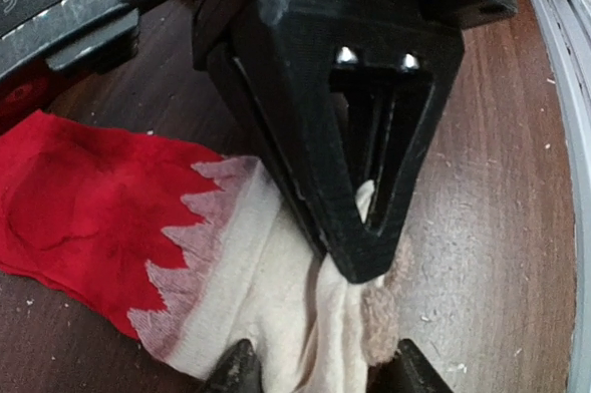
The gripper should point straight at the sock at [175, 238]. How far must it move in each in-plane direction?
Left: 52 millimetres and up: 24 millimetres.
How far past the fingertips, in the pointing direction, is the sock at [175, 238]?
26 millimetres.
